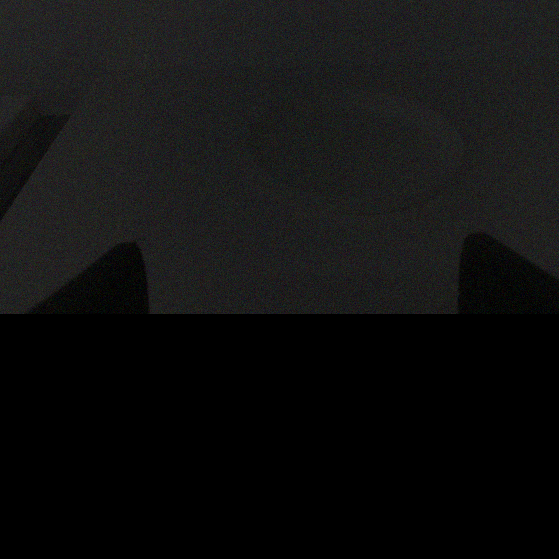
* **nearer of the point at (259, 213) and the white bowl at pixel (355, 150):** the point at (259, 213)
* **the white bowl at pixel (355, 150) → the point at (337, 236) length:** 11.4 cm
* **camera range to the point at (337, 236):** 36.6 cm
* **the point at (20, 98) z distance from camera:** 57.2 cm
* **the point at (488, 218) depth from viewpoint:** 37.8 cm
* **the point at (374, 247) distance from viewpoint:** 35.5 cm
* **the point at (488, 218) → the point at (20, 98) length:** 49.2 cm
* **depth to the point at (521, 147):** 45.8 cm
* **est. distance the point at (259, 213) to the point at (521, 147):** 24.6 cm
